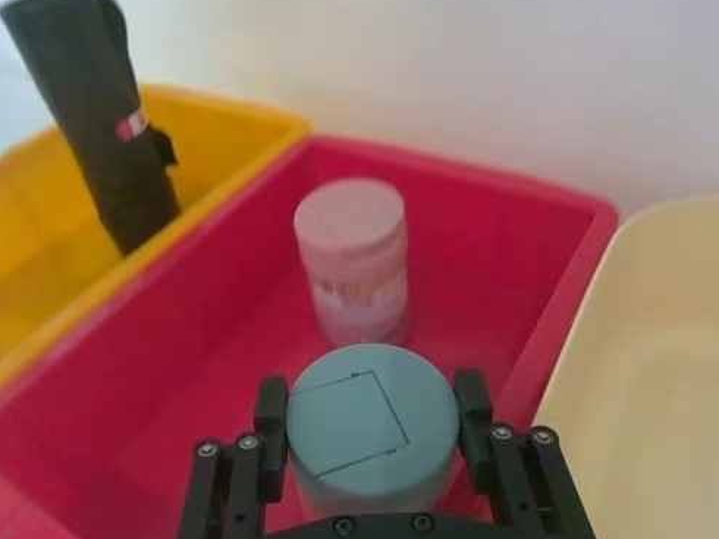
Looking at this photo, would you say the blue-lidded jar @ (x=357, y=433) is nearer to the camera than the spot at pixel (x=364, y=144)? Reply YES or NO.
YES
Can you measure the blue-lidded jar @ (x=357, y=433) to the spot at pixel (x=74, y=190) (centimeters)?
Approximately 33.9 cm
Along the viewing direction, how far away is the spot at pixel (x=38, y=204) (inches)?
Approximately 15.3 in
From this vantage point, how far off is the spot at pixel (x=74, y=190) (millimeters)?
Approximately 408 mm
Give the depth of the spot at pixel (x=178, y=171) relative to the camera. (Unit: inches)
Approximately 17.2 in
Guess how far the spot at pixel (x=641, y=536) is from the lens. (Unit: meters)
Approximately 0.224 m
